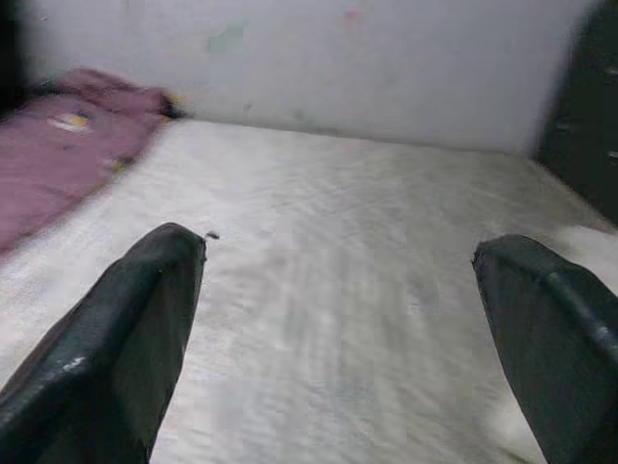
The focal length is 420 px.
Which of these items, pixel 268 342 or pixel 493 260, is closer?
pixel 493 260

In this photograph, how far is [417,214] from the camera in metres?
1.027

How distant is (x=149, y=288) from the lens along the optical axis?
7.1cm

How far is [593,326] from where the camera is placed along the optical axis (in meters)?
0.064

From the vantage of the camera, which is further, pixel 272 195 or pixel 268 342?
pixel 272 195

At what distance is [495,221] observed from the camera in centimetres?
103.8

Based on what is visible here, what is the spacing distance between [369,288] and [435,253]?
20.6cm

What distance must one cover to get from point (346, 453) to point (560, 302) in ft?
1.587

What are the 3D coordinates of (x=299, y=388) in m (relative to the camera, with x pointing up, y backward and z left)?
(-0.209, -0.557, 0.012)

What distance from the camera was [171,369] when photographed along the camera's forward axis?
0.083m

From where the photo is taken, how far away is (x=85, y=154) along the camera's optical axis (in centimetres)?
107.5

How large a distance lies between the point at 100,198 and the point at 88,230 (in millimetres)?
136

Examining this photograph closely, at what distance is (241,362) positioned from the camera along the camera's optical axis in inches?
22.99

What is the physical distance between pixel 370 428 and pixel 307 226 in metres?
0.484

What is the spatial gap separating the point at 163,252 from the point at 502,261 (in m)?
0.071

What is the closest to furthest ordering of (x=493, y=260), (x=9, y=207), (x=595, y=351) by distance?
(x=595, y=351), (x=493, y=260), (x=9, y=207)

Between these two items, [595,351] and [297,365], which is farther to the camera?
[297,365]

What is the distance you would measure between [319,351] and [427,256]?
364 mm

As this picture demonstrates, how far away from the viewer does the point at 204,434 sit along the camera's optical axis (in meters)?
0.488

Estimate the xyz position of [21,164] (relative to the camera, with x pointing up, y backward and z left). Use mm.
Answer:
(164, -1000, 692)

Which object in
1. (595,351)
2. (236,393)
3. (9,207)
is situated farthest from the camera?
(9,207)

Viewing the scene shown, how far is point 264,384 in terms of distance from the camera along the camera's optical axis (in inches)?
21.88

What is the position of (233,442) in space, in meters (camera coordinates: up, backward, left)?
(-0.244, -0.484, 0.088)
